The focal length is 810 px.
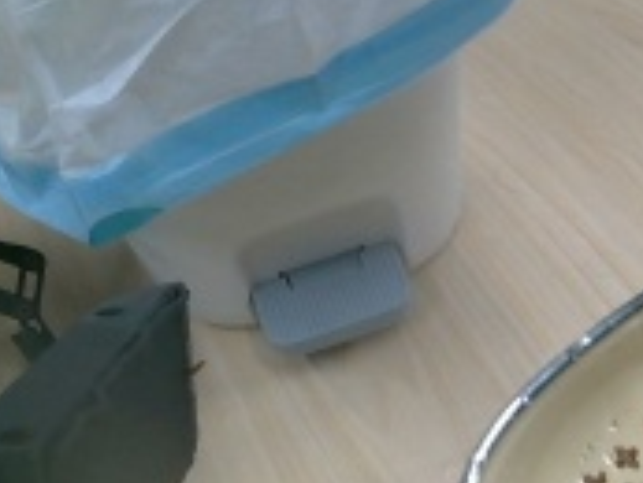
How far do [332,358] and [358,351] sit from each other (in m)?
0.012

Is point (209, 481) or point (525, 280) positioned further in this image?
point (525, 280)

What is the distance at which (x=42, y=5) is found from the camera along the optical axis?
217 millimetres

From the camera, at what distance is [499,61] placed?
0.486 meters

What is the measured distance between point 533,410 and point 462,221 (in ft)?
0.709

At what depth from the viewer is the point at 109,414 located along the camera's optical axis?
78 mm

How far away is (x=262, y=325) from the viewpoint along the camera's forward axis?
1.177 feet

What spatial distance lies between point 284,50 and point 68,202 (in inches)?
3.37

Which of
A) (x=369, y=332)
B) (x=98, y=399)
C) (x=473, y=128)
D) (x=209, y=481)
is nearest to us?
(x=98, y=399)

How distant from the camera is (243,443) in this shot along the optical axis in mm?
353

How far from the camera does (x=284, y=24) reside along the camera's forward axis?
23.1 cm

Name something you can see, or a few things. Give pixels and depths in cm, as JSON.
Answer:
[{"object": "blue-edged plastic liner", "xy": [232, 20], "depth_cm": 22.9}]

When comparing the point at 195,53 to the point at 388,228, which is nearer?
the point at 195,53

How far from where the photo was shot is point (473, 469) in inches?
7.49

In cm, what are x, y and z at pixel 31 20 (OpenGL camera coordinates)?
(-7.4, 5.7, -21.9)

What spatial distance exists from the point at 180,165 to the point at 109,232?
2.9cm

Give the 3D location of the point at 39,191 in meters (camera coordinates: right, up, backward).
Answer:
(-0.095, 0.017, -0.287)

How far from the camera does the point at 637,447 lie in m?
0.214
